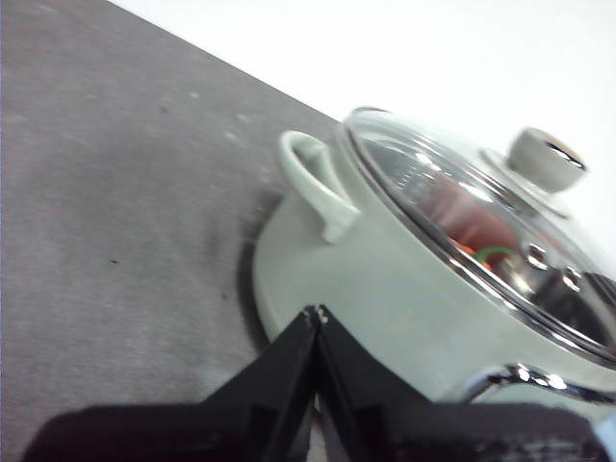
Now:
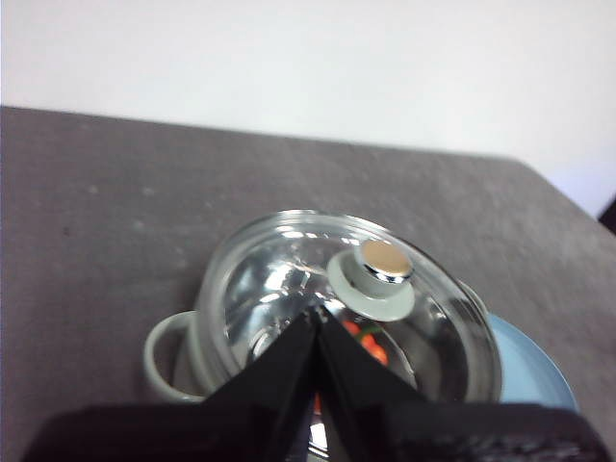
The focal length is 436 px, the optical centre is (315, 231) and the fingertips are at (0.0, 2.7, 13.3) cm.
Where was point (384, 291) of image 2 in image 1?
[560, 175]
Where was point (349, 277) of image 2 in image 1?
[512, 158]
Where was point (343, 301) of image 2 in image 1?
[495, 185]
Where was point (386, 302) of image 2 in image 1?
[546, 196]
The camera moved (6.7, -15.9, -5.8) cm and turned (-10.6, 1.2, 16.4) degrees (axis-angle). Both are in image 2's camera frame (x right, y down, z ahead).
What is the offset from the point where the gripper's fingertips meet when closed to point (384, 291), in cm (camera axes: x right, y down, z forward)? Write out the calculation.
In image 1: (560, 175)
Lens distortion: small
With the camera's turn undone = (560, 175) rotated by (10.6, -1.2, -16.4) degrees = (523, 22)
Shift in y = 22 - 291 = -269 px
Pixels from centre = 22 - 231 = -209 px
Depth = (focal length * move down - pixels from centre * move ahead) / shift = (436 * (-15.9) - (-209) * (-5.8)) / (-269) = (-6932.4 - 1212.2) / (-269) = -8144.6 / (-269) = 30.3 cm
Right of the camera = (x - centre x) * depth / focal length = (384 - 315) * 30.3 / 436 = 4.8 cm
Down from the camera = (y - centre y) * depth / focal length = (291 - 231) * 30.3 / 436 = 4.2 cm
Offset = (right, down, depth) - fingertips = (4.8, 4.2, 30.3) - (0.0, 2.7, 13.3) = (4.8, 1.5, 17.0) cm
Between the fingers? no
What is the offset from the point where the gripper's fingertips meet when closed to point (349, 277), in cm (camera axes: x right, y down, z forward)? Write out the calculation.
In image 1: (512, 158)
Lens distortion: small
With the camera's turn undone = (512, 158) rotated by (10.6, -1.2, -16.4) degrees = (471, 18)
Shift in y = 18 - 277 = -259 px
Pixels from centre = 18 - 231 = -213 px
Depth = (focal length * move down - pixels from centre * move ahead) / shift = (436 * (-15.9) - (-213) * (-5.8)) / (-259) = (-6932.4 - 1235.4) / (-259) = -8167.8 / (-259) = 31.5 cm
Right of the camera = (x - centre x) * depth / focal length = (349 - 315) * 31.5 / 436 = 2.5 cm
Down from the camera = (y - centre y) * depth / focal length = (277 - 231) * 31.5 / 436 = 3.3 cm
Offset = (right, down, depth) - fingertips = (2.5, 3.3, 31.5) - (0.0, 2.7, 13.3) = (2.5, 0.6, 18.2) cm
Between the fingers? no
